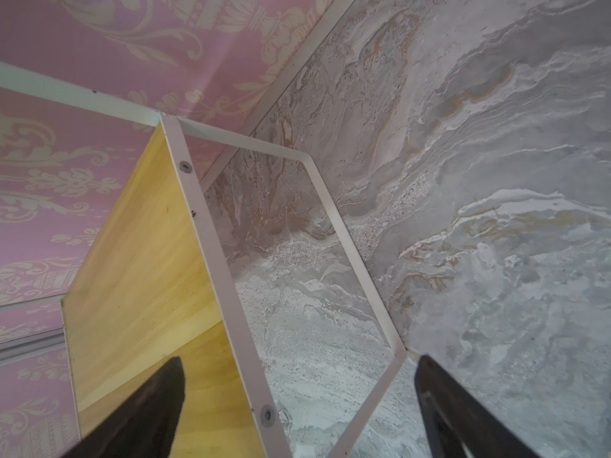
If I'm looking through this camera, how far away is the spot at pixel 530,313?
About 189 millimeters
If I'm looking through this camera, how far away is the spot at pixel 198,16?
About 235 millimeters
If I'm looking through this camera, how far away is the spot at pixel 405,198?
About 234 millimeters
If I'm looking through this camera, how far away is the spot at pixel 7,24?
About 179 millimeters
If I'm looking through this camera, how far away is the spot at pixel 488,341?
About 203 millimeters
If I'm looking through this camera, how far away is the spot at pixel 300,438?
About 309 millimeters
